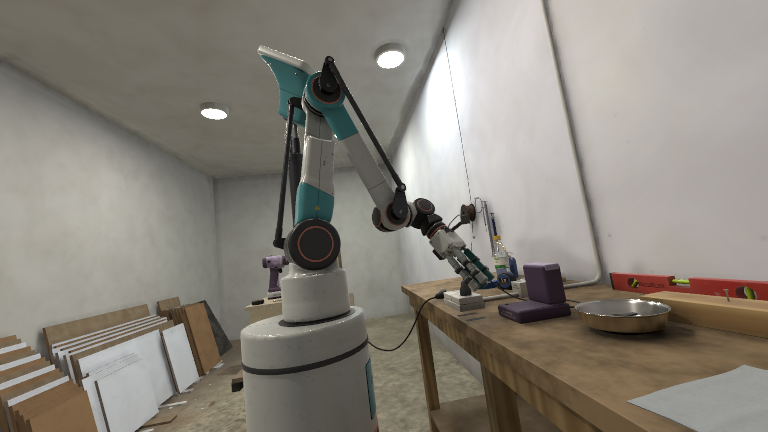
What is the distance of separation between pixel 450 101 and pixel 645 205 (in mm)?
1622

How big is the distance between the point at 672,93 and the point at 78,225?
12.151 feet

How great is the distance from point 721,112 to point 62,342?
3.587 metres

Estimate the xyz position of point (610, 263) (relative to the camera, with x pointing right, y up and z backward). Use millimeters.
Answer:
(774, -162, -1008)

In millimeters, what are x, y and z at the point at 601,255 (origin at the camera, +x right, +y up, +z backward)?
(768, -139, -1040)

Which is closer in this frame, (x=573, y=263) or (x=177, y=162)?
(x=573, y=263)

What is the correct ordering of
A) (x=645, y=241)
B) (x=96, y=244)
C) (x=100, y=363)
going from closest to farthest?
(x=645, y=241), (x=100, y=363), (x=96, y=244)

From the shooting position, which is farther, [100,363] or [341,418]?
[100,363]

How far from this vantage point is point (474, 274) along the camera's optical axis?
29.27 inches

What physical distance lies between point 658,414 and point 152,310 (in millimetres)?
4116

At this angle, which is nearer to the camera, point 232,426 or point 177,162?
point 232,426

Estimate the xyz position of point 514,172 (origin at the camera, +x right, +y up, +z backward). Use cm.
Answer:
(66.8, 22.3, -150.8)

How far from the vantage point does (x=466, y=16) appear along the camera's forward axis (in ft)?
6.005

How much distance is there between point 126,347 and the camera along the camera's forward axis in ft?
8.012

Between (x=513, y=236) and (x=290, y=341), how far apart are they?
1342mm

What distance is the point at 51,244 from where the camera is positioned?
7.224 feet

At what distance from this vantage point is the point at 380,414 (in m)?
2.011

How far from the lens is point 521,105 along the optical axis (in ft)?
4.563

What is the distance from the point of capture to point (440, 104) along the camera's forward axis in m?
2.449

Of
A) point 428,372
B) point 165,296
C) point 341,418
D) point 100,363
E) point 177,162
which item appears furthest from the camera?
point 177,162

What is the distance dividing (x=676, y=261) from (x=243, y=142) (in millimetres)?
4092

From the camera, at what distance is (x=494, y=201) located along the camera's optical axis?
5.719 ft

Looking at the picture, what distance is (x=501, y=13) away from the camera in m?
1.466
